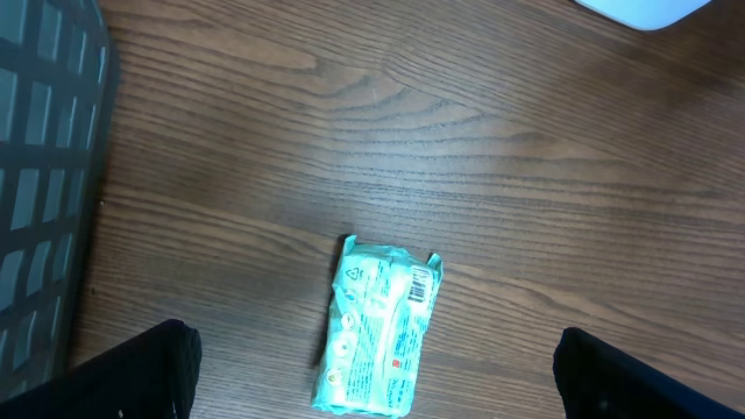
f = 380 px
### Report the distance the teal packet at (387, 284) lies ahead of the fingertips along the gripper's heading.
Along where the gripper points, the separation between its tips and the teal packet is 14.7 centimeters.

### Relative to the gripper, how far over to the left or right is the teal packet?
The lateral shift required before the jaws line up with the teal packet is 0.9 centimeters right.

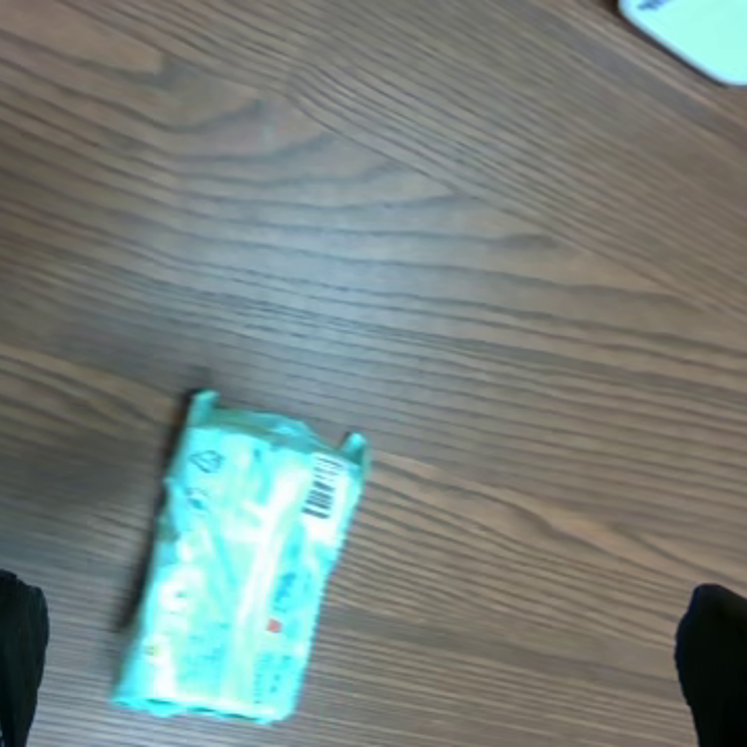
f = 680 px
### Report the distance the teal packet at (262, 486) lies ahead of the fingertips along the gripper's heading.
Along where the gripper points, the separation between its tips and the teal packet is 14.7 centimeters.

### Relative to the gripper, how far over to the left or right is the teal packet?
The lateral shift required before the jaws line up with the teal packet is 3.6 centimeters left.

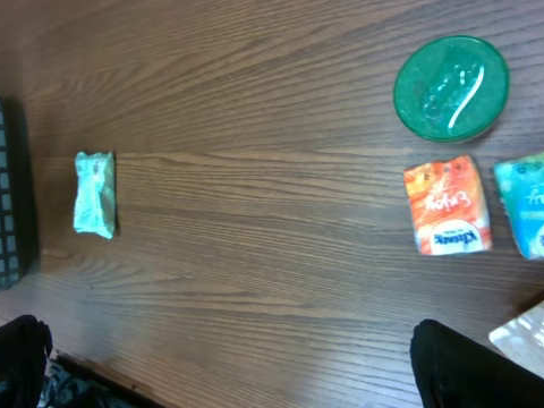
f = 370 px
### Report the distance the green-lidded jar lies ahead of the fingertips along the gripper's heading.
Along where the gripper points, the separation between its tips and the green-lidded jar is 17.2 centimeters.

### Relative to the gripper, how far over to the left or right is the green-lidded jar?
The lateral shift required before the jaws line up with the green-lidded jar is 13.6 centimeters right.

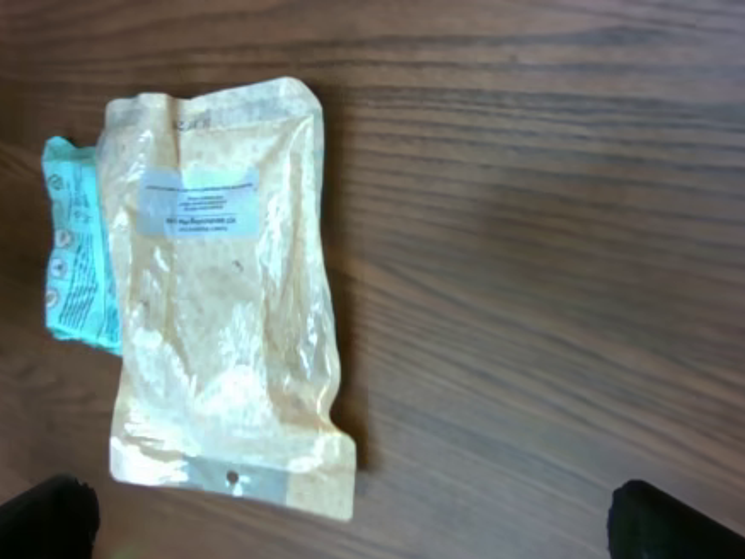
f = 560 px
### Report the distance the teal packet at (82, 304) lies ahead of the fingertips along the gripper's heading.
Along where the gripper points, the separation between its tips and the teal packet is 22.9 centimeters.

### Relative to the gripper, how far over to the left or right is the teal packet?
The lateral shift required before the jaws line up with the teal packet is 17.1 centimeters left.

